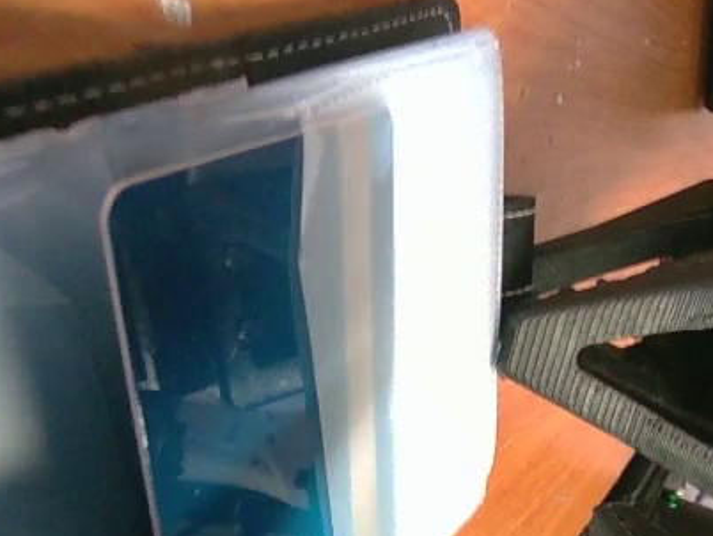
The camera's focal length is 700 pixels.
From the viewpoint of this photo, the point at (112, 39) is 79 millimeters away.
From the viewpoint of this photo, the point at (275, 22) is 99 millimeters away.
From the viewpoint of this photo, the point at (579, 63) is 199 millimeters away.
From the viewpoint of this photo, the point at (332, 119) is 88 millimeters away.
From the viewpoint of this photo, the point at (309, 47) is 103 millimeters away.
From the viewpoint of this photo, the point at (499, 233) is 129 millimeters away.
